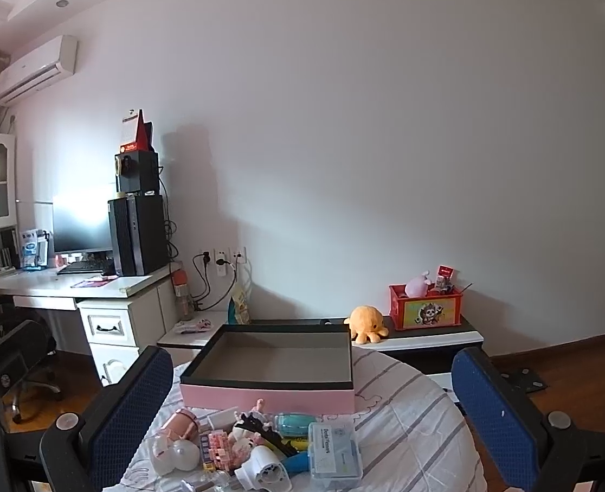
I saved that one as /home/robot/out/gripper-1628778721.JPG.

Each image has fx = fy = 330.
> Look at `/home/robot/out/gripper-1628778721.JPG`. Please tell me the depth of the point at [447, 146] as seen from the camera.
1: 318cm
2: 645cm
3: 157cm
3
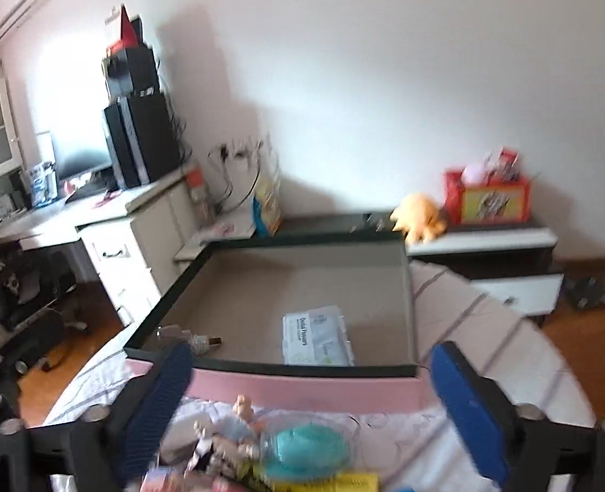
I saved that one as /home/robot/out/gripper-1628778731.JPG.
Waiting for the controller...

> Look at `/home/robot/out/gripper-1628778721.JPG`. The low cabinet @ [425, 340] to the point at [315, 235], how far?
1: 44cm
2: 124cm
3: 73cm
3
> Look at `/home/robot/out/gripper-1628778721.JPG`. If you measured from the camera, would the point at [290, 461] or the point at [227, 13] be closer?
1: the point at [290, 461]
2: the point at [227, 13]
1
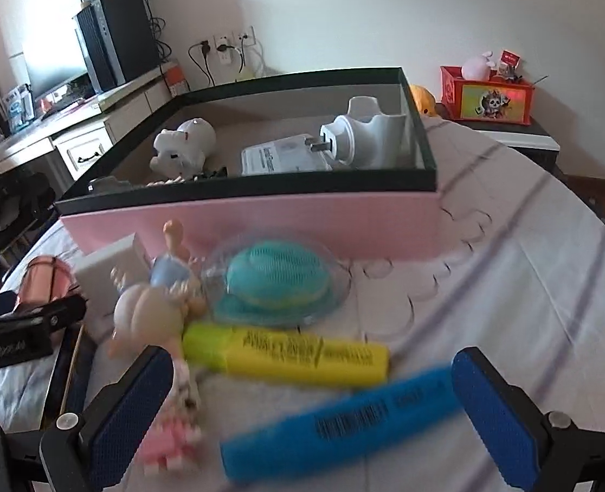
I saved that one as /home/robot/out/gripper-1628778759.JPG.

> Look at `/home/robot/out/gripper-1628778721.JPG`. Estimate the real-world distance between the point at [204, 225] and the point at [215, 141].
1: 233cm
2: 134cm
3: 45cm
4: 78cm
3
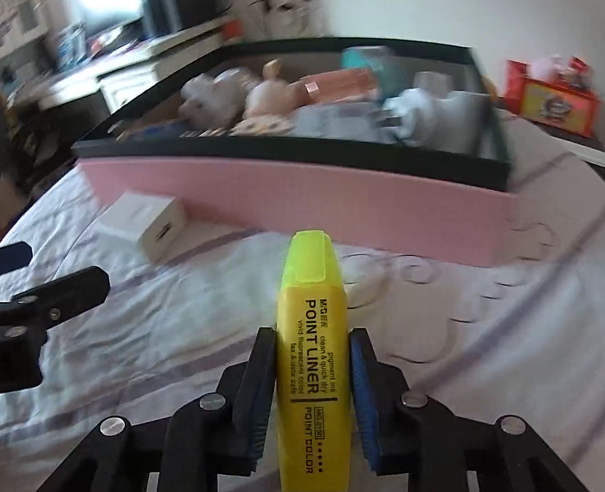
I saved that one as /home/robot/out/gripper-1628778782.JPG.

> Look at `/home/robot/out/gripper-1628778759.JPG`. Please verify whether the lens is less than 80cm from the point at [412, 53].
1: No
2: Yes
1
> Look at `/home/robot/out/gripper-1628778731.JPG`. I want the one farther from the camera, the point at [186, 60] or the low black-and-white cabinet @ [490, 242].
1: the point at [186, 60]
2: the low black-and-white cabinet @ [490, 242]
1
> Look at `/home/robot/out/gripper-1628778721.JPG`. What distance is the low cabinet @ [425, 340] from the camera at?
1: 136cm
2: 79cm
1
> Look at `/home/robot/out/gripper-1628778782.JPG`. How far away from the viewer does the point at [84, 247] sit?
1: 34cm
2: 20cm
2
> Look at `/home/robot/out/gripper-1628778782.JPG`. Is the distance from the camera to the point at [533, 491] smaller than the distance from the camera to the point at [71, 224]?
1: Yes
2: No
1
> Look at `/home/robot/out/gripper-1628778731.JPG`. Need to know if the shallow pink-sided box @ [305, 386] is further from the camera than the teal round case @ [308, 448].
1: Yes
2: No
1
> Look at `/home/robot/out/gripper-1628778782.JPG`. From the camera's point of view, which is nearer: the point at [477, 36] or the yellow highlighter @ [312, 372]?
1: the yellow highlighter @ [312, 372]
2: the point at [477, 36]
1
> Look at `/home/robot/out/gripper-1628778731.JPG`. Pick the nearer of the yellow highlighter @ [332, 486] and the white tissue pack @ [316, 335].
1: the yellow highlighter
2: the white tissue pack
1
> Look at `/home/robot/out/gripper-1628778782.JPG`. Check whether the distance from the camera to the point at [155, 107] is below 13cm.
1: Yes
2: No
2
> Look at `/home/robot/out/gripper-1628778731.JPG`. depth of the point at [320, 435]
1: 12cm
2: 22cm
2
